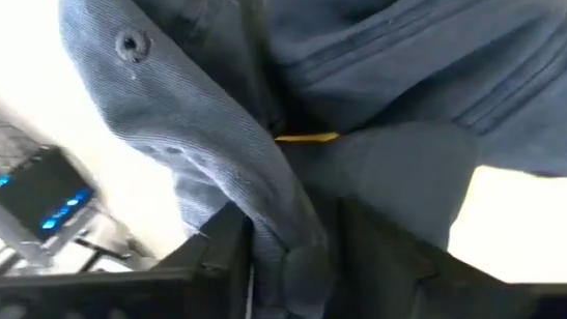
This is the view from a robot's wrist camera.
The estimated depth of the surface at (342, 22) from the camera is 13 centimeters.
In camera coordinates, the surface at (68, 135) has a depth of 209 centimeters.
Between the surface at (260, 235) and the surface at (442, 143), the one closer to the camera is the surface at (260, 235).
The real-world distance between the surface at (260, 235) and the surface at (29, 125) is approximately 270 centimeters.
In camera coordinates, the surface at (29, 125) has a depth of 218 centimeters.
Seen from the camera, of the surface at (427, 31) and the surface at (558, 277) the further one is the surface at (558, 277).
